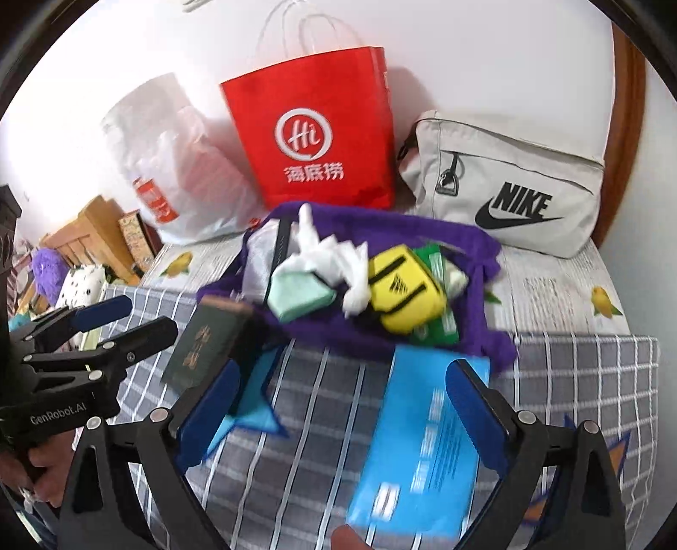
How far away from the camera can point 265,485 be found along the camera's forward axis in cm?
18.9

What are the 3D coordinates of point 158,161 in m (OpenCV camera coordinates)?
(-0.283, -0.182, 0.314)

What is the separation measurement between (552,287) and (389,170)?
30.0 centimetres

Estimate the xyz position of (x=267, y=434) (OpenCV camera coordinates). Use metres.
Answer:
(-0.074, 0.164, 0.229)

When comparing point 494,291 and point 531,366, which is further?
point 494,291

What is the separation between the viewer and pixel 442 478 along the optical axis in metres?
0.134

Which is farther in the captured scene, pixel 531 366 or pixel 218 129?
pixel 218 129

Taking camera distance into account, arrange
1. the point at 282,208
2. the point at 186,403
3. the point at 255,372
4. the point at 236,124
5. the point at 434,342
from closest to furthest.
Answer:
1. the point at 186,403
2. the point at 434,342
3. the point at 255,372
4. the point at 236,124
5. the point at 282,208

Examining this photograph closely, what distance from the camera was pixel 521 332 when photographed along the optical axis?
9.71 inches

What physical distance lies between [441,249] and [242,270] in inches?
10.95

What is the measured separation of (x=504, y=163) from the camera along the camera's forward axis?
11.17 inches

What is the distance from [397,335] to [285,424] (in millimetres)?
148

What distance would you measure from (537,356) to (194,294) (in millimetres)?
466

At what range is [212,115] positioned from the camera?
1.434 feet

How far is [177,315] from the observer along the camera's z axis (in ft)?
1.132

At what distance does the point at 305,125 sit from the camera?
32.7cm

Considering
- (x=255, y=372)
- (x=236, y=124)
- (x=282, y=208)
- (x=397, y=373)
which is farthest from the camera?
(x=282, y=208)

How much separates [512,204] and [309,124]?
30.4 centimetres

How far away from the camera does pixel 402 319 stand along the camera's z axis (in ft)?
0.829

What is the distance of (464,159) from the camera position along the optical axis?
0.308m

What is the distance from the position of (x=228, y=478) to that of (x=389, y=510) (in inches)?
6.80

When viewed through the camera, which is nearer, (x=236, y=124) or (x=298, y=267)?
(x=298, y=267)

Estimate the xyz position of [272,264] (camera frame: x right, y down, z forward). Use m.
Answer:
(-0.086, -0.013, 0.337)
